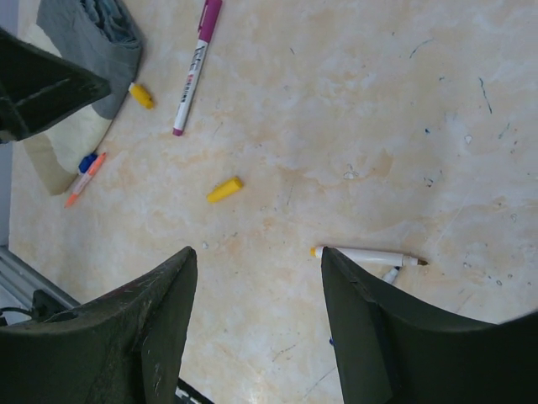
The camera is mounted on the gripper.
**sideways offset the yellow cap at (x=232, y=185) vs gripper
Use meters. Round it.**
0.03 meters to the left

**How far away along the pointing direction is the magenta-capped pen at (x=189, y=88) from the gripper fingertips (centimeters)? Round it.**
23 centimeters

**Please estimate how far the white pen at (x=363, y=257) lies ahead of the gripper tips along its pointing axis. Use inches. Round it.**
2 inches

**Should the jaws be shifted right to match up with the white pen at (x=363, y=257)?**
yep

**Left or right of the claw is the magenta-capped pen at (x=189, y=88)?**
left

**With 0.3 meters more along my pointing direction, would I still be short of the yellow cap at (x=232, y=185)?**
nope

